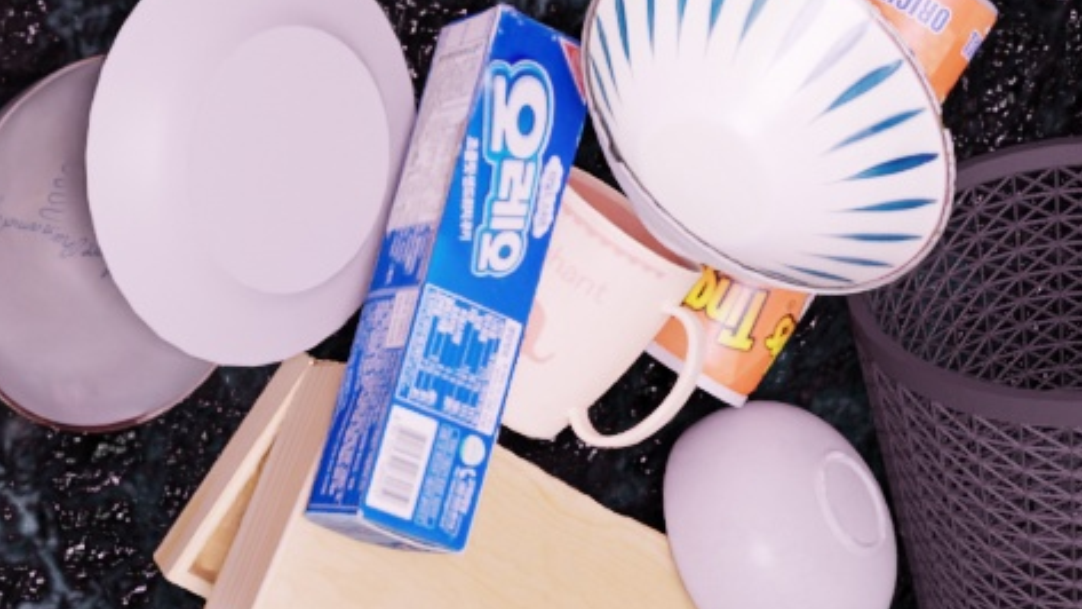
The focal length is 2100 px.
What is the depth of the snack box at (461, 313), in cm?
88.4
